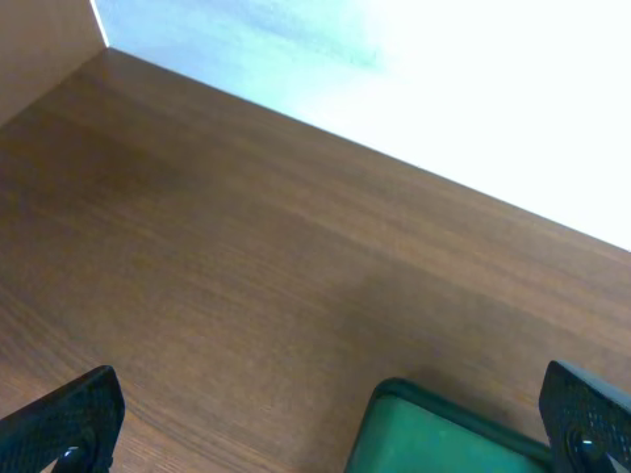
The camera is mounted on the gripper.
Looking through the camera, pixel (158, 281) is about 463 mm away.
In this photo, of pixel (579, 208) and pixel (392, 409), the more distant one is pixel (579, 208).
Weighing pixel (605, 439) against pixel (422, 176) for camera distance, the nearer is pixel (605, 439).
